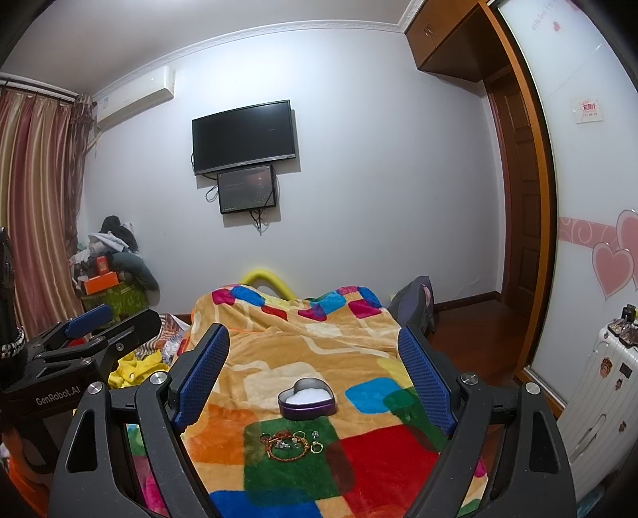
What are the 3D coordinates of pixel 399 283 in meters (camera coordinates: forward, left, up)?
(1.803, -0.682, -0.155)

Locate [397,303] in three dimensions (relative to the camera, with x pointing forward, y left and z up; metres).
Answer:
(1.647, -0.615, -0.280)

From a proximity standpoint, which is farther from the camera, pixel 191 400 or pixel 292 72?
pixel 292 72

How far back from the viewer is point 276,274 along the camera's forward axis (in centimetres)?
176.3

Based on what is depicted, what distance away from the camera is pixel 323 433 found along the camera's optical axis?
32.7cm

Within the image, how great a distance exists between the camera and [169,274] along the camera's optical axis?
1.747 m

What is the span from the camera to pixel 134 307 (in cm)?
154.9

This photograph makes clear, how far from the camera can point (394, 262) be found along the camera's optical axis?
1765mm

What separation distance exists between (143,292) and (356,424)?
2010mm

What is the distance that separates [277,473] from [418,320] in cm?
144.2

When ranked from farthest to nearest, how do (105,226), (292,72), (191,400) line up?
(105,226) > (292,72) > (191,400)

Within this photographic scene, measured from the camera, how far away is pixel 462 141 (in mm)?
1555

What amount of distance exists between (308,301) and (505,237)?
184.2 centimetres

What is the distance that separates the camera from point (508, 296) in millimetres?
1661

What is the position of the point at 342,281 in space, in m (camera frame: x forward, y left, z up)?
(1.787, -0.236, -0.130)

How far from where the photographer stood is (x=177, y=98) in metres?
1.447

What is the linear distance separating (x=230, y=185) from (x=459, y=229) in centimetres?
176.9

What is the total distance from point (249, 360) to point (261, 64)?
77.88 inches

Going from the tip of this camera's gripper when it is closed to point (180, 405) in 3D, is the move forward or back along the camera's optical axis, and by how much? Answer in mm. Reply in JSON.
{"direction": "back", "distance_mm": 61}

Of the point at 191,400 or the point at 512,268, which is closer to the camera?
the point at 191,400

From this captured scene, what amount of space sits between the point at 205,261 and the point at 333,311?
117.8 cm

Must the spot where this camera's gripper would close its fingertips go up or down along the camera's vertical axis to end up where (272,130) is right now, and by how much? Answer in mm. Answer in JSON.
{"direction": "up", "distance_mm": 928}

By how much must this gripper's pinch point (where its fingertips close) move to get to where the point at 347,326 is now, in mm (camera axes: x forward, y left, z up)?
(746, -135, -196)

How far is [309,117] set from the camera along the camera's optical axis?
5.002ft

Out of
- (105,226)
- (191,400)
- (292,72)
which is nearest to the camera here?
(191,400)

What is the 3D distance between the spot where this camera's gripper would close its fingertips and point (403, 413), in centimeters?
34.4

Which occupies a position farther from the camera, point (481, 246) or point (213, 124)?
point (481, 246)
